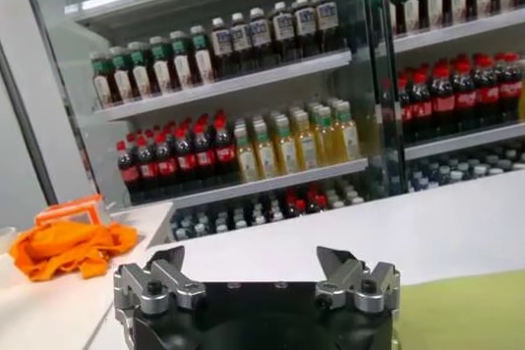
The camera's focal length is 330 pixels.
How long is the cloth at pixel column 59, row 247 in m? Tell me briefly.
Roughly 0.236 m at its longest.
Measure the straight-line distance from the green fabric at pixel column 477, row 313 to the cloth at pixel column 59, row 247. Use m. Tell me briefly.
About 0.691 m.
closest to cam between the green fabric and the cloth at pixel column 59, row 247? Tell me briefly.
It looks like the green fabric is nearer.
